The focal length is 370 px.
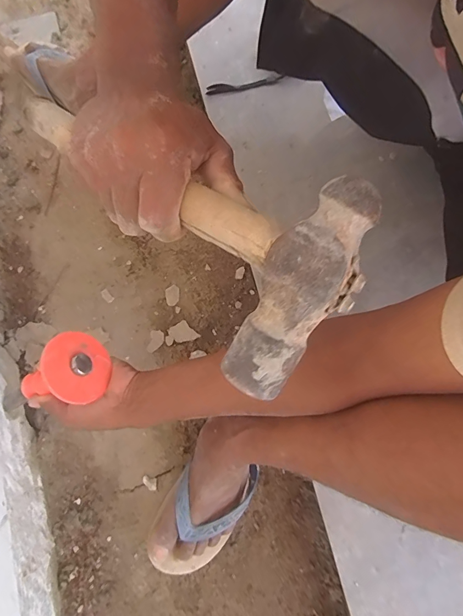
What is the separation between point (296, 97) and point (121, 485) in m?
0.625

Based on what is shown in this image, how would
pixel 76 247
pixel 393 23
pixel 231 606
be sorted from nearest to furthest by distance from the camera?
pixel 393 23 → pixel 231 606 → pixel 76 247

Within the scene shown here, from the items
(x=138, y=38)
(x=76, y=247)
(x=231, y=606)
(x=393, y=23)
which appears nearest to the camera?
(x=138, y=38)

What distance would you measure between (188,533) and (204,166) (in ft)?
1.386

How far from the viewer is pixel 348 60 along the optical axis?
404 millimetres

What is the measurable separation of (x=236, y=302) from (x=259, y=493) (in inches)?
10.71

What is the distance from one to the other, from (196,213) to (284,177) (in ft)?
1.215

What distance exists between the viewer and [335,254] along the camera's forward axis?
17.1cm

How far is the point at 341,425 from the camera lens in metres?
0.321

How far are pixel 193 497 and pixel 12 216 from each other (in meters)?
0.502

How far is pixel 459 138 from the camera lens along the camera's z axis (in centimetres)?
37.0

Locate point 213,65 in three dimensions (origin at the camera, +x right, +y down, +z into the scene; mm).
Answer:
(-28, -382, 583)

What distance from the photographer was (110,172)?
0.715 ft

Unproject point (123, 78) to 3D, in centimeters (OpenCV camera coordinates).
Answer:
(-6.9, -14.8, 23.8)

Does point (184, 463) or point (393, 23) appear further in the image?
point (184, 463)

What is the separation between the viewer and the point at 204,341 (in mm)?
556

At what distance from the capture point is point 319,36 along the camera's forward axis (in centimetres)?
39.3

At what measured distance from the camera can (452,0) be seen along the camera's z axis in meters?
0.218

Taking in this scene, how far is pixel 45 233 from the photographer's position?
58.3 centimetres

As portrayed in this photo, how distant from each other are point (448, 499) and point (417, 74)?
40.1cm

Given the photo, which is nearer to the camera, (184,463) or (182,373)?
(182,373)

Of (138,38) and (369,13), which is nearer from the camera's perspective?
(138,38)

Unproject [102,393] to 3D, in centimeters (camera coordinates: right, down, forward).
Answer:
(-14.2, 9.4, 40.7)
